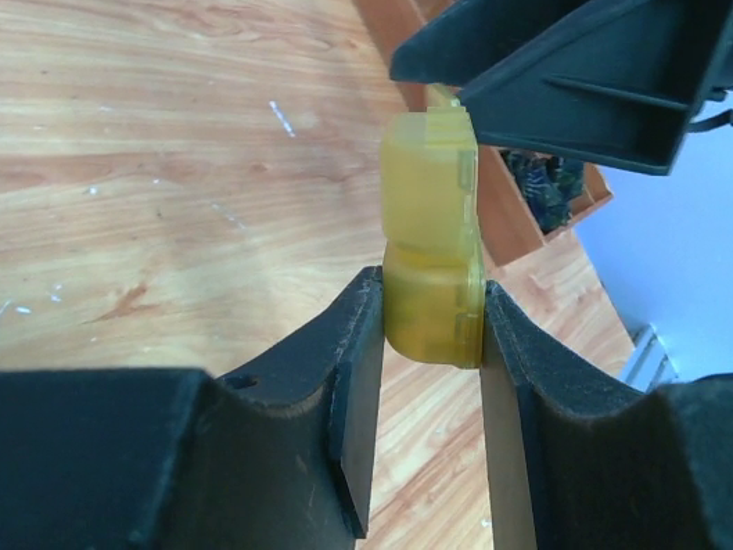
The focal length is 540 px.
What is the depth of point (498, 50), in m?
0.232
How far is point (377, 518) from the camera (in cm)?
26.4
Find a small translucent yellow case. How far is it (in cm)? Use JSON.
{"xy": [433, 266], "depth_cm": 12.1}
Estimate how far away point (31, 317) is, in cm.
19.3
